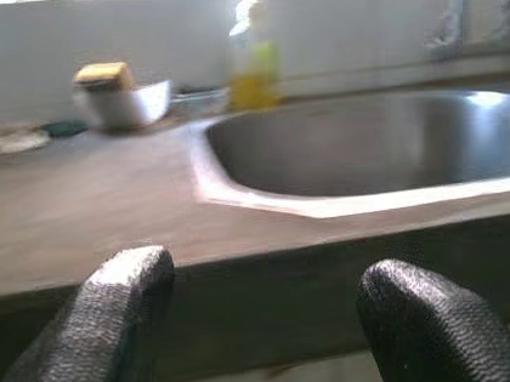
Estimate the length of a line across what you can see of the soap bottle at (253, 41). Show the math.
Actual size ≈ 6.5 cm
Endpoints: (230, 41), (273, 41)
Size in pixels = 273 - 230 = 43 px
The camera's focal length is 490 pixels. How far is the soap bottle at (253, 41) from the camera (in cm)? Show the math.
Distance from the camera = focal length · actual size / size in pixels = 490 · 6.5 / 43 = 74.1 cm
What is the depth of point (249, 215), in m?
0.338
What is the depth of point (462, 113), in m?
0.736
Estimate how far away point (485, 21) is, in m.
0.749
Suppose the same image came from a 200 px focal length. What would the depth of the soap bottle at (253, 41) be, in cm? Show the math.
Distance from the camera = focal length · actual size / size in pixels = 200 · 6.5 / 43 = 30.2 cm
